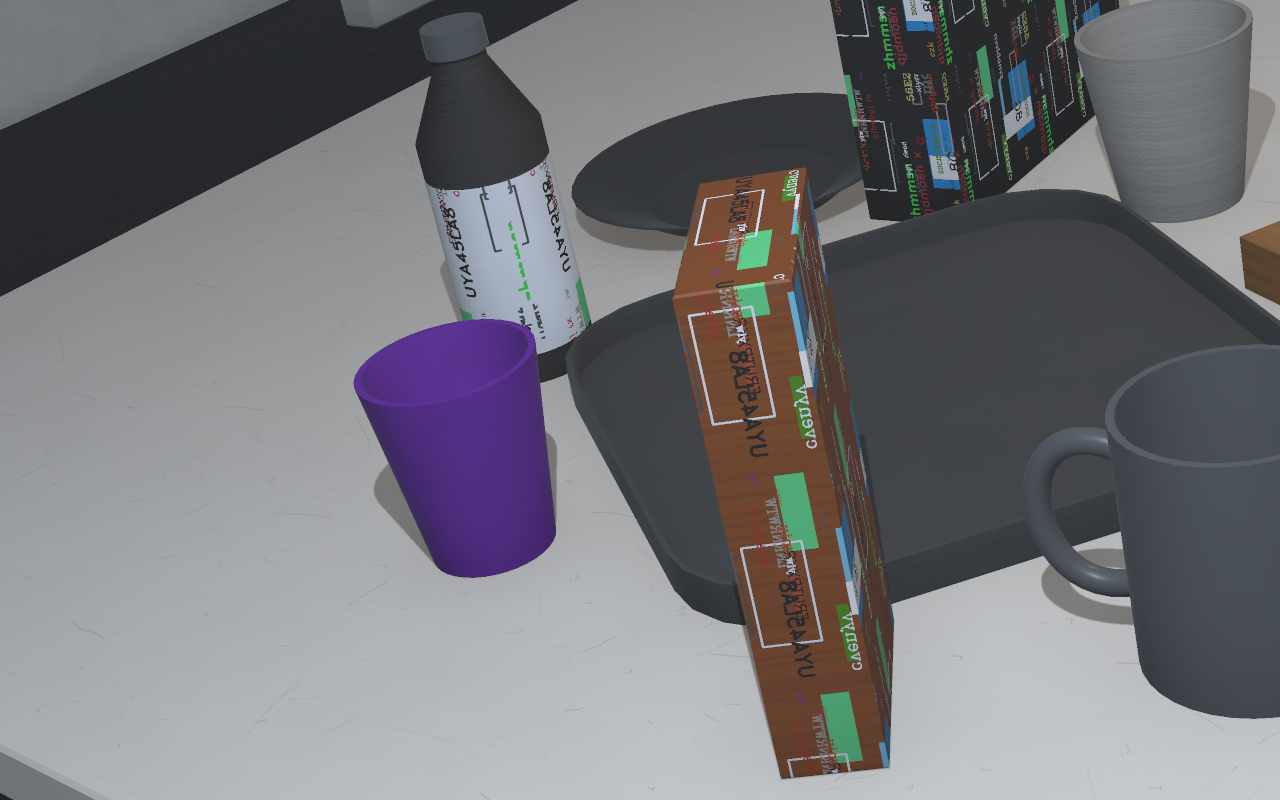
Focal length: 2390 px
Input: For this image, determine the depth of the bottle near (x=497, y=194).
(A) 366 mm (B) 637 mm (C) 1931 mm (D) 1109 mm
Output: D
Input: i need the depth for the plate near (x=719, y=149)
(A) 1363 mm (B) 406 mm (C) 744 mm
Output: A
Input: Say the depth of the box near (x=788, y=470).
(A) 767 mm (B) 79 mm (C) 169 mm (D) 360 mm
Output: A
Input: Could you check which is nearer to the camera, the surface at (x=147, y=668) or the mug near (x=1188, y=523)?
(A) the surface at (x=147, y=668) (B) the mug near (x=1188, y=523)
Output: B
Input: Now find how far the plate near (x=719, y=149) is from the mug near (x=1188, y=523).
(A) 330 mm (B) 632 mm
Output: B
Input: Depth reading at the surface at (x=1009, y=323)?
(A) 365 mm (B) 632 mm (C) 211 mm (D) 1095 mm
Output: D
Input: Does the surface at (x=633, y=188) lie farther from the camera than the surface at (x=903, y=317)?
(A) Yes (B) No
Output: A
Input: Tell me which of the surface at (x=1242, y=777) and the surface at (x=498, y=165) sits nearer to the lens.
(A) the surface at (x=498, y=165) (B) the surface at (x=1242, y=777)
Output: B
